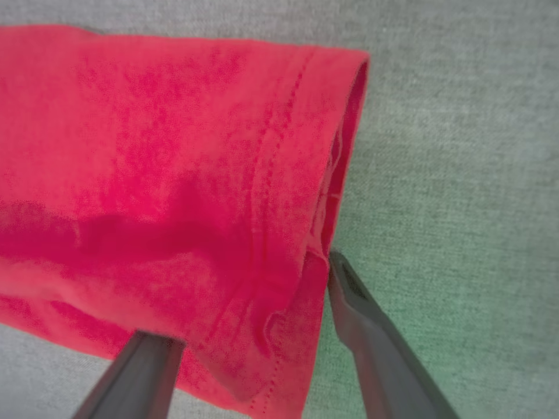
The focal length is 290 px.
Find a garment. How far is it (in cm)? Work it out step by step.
Position in the image: (125, 175)
Endpoints: (100, 356), (131, 36)
Size in the image = √((131 − 100)² + (356 − 36)²) = 321 px
Physical size ≈ 11.8 cm
Distance = focal length × physical size / size in the image = 290 × 11.8 / 321 = 10.7 cm
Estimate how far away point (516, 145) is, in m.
0.083
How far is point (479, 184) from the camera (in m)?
0.086
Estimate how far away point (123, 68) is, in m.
0.093
